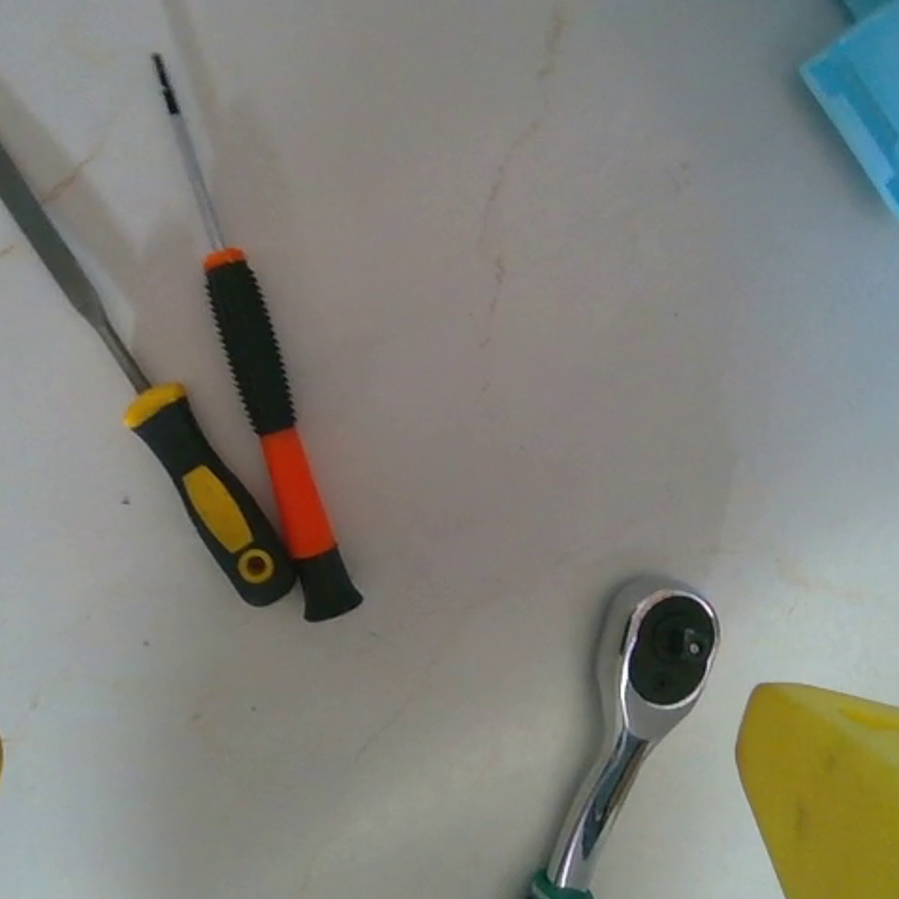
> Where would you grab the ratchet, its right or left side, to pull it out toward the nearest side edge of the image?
Right
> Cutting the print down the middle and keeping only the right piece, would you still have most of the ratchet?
Yes
